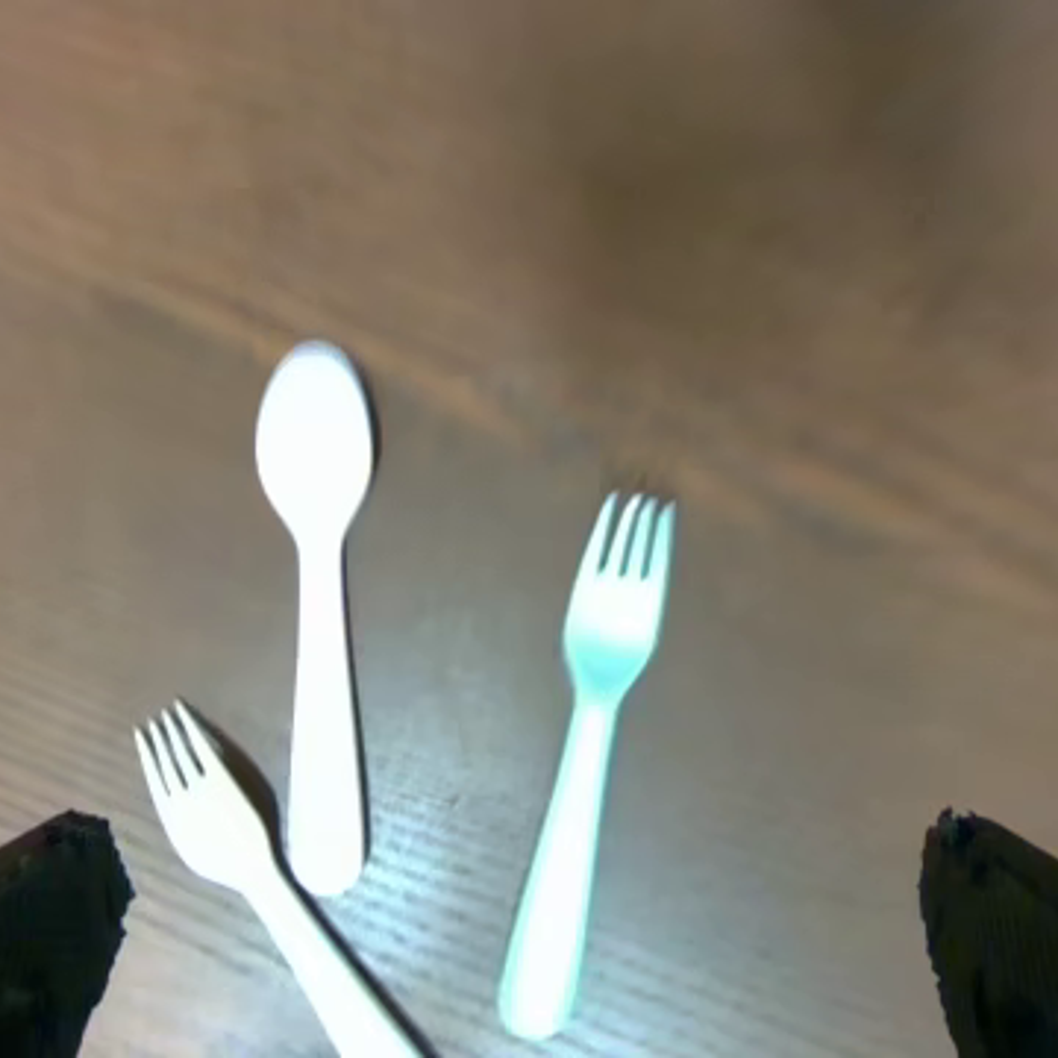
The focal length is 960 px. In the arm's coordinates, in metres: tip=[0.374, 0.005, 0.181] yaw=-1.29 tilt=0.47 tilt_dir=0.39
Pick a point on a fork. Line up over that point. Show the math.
Fork: pixel (612, 618)
Going straight down, the gripper lands at: (544, 651)
Gap right in the picture ~ 0.020 m
Gap up in the picture ~ 0.010 m
Picture right, in the arm's axes = (cos(yaw), sin(yaw)) = (cos(-1.29), sin(-1.29)) = (0.277, -0.961)
Picture up, in the arm's axes = (-sin(yaw), cos(yaw)) = (0.961, 0.277)
Move = gap right * picture right + gap up * picture up = 0.020 * (0.277, -0.961) + 0.010 * (0.961, 0.277) = (0.015, -0.016) m
New position = tip + move = (0.374, 0.005) + (0.015, -0.016) = (0.389, -0.011) m
Distance to move = sqrt(0.015**2 + (-0.016)**2) = 0.022 m
Lined up already (within 0.02 m)? 0.022 >= 0.02, so no
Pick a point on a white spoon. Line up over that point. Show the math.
White spoon: pixel (312, 415)
Going straight down, the gripper lands at: (544, 651)
Gap right in the picture ~ -0.068 m
Gap up in the picture ~ 0.067 m
Picture right, in the arm's axes = (cos(yaw), sin(yaw)) = (cos(-1.29), sin(-1.29)) = (0.277, -0.961)
Picture up, in the arm's axes = (-sin(yaw), cos(yaw)) = (0.961, 0.277)
Move = gap right * picture right + gap up * picture up = -0.068 * (0.277, -0.961) + 0.067 * (0.961, 0.277) = (0.046, 0.084) m
New position = tip + move = (0.374, 0.005) + (0.046, 0.084) = (0.420, 0.089) m
Distance to move = sqrt(0.046**2 + 0.084**2) = 0.096 m
Lined up already (within 0.02 m)? 0.096 >= 0.02, so no
